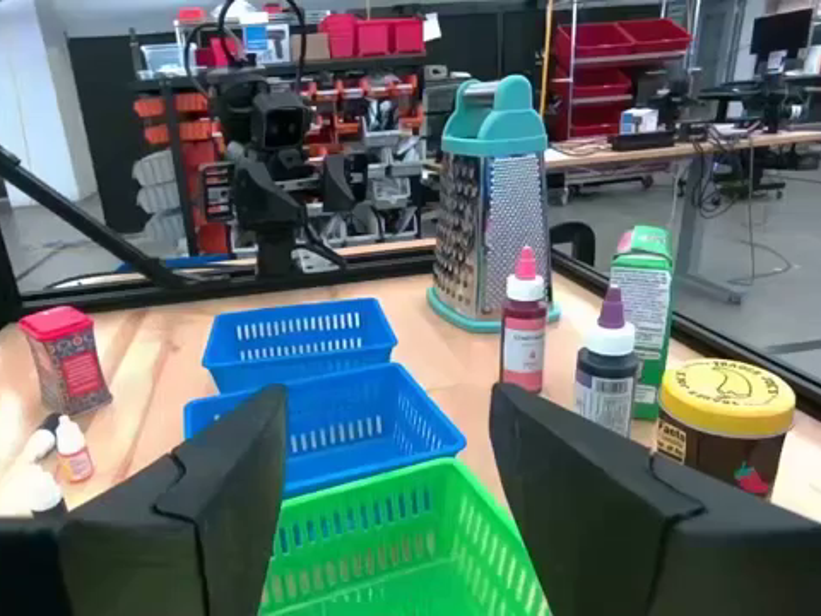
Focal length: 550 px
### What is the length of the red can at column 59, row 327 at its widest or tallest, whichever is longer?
9.1 cm

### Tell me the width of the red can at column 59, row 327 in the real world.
5.3 cm

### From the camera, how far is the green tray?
28.7 cm

